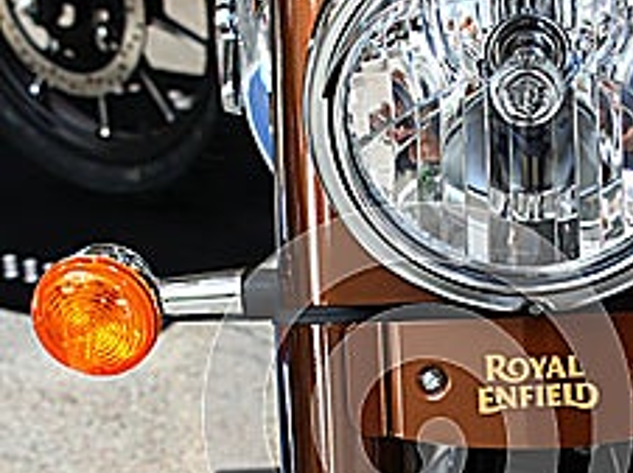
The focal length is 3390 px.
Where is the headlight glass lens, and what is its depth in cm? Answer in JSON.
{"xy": [527, 104], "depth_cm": 156.0}
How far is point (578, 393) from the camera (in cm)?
161.7
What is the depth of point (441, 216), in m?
1.575
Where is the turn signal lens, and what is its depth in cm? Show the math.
Pixel: (96, 312)
Edge pixels: (35, 298), (161, 326)
Span in pixels = √((161 − 35)² + (326 − 298)²) = 129 px
True span ≈ 6.2 cm
Depth = focal length × true span ÷ span in pixels = 3390 × 6.2 ÷ 129 = 162.9 cm
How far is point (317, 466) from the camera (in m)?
1.659
